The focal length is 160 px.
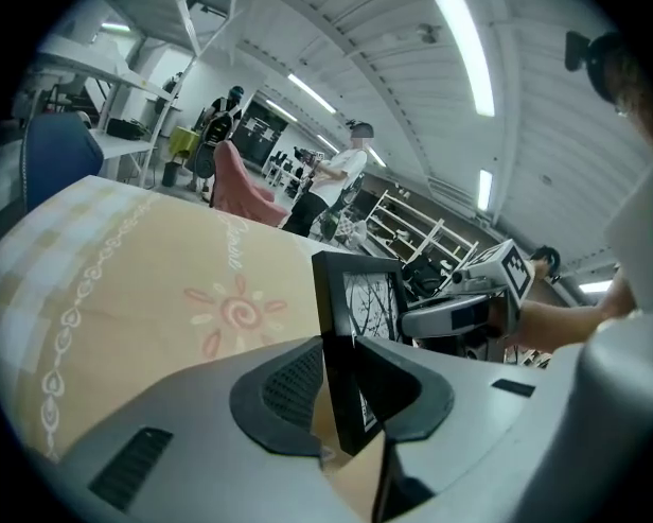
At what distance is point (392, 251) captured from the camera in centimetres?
416.8

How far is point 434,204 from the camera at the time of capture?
374.8 cm

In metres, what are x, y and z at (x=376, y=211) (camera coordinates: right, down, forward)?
(1.510, -1.508, 4.576)

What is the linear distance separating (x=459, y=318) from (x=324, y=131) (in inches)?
241.29

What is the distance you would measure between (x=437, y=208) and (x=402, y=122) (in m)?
2.494

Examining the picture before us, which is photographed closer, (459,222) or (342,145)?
(459,222)

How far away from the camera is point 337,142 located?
464.5cm

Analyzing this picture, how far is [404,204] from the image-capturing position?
4028mm

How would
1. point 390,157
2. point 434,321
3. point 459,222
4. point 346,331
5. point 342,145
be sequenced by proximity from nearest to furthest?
1. point 346,331
2. point 434,321
3. point 459,222
4. point 390,157
5. point 342,145

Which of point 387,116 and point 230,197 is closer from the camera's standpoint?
point 230,197

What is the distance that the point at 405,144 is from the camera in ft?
9.464

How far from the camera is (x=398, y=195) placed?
13.701ft

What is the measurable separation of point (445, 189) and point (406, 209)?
1.169 m

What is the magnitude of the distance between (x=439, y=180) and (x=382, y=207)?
5.732 ft

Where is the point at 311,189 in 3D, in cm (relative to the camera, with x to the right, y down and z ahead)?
(-14.7, -67.7, 142.8)

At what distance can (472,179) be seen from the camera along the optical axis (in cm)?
224.8

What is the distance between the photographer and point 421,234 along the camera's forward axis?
3723 mm
